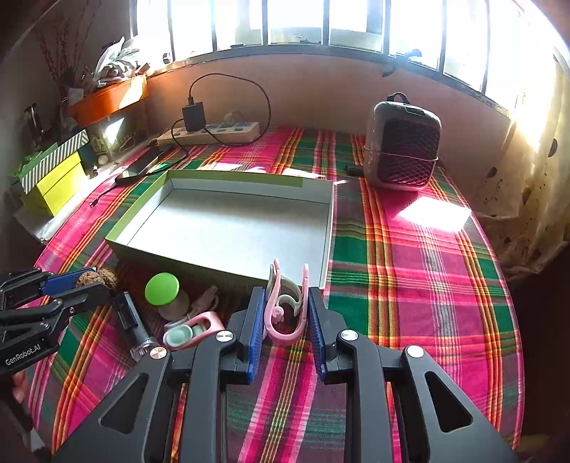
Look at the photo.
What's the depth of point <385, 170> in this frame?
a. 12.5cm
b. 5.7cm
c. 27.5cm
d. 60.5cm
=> c.
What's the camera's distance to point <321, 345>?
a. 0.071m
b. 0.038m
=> a.
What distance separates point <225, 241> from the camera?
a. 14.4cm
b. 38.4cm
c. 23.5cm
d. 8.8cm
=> c.
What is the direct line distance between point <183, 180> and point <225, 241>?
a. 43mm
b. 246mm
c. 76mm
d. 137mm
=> d.
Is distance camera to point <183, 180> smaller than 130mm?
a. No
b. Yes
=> a.
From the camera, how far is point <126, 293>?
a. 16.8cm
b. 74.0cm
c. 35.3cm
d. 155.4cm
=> a.
